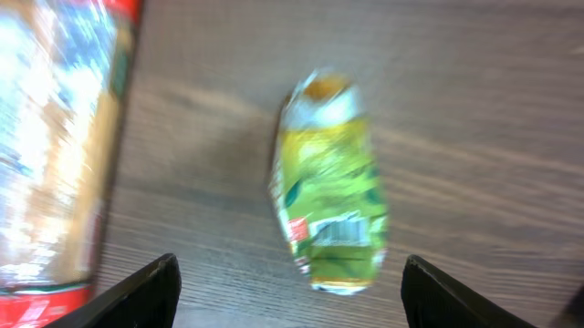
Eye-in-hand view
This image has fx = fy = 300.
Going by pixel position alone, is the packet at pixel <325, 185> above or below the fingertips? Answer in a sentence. The packet at pixel <325, 185> appears above the fingertips in the picture.
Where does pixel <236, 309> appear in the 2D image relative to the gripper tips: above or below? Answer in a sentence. In the 2D image, pixel <236, 309> is below the gripper tips.
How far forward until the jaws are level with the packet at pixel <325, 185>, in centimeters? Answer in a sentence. Along the gripper's pointing direction, the packet at pixel <325, 185> lies ahead of the fingertips by 8.3 centimeters.
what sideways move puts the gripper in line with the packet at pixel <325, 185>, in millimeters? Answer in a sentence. The TCP must translate sideways to align with the packet at pixel <325, 185>, by 21 millimeters right.
